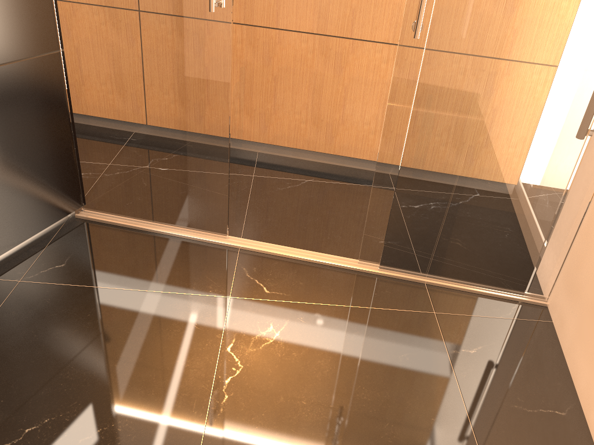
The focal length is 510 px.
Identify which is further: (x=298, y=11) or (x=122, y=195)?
(x=298, y=11)

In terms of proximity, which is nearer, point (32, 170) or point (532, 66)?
point (532, 66)

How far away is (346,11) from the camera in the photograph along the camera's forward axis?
3298mm

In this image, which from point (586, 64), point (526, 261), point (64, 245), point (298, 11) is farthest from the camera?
point (298, 11)

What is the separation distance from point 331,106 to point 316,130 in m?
0.22

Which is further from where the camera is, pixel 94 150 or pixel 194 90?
pixel 94 150

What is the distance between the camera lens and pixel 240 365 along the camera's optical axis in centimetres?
212

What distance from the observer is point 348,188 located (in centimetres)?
359

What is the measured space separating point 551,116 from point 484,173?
1.19ft

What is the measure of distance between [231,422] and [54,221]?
1592mm

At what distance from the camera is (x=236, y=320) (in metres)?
2.34

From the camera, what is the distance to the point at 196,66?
7.92 ft

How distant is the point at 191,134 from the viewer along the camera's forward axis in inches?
102

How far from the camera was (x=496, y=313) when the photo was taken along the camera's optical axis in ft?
8.38

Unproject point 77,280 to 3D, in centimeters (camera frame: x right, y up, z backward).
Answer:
(-106, -28, -249)

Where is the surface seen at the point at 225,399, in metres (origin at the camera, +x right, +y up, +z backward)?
(-0.27, -0.68, -1.97)

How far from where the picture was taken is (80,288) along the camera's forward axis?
2439 millimetres

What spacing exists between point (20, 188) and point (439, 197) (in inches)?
80.2

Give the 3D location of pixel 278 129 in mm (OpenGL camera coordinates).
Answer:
(-139, 687, -3795)

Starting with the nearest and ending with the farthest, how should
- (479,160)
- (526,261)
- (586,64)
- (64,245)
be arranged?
(586,64), (479,160), (526,261), (64,245)

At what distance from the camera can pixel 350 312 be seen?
2466 millimetres

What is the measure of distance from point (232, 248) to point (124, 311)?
2.31 feet

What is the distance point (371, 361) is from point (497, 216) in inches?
36.5
